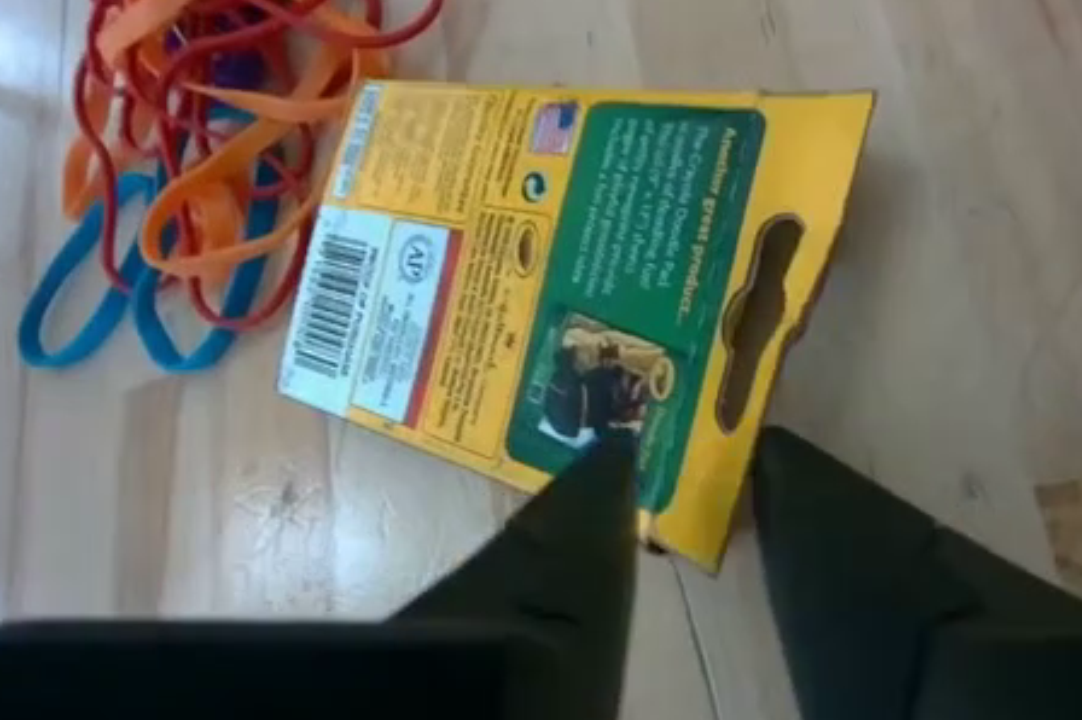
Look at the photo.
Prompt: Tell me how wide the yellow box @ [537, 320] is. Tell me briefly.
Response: Looks like 6.7 cm.

